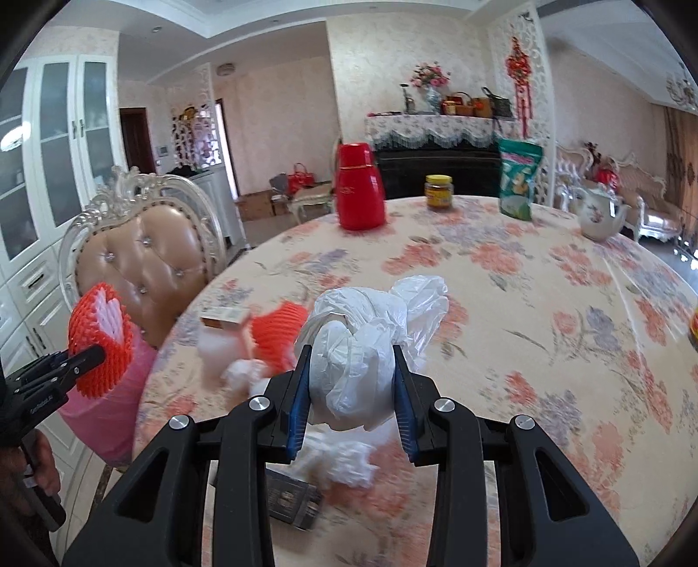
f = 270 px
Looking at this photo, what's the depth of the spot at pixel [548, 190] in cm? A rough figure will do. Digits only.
186
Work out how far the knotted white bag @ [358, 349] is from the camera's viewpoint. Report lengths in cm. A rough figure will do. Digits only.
11
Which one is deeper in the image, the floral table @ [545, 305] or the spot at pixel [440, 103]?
spot at pixel [440, 103]
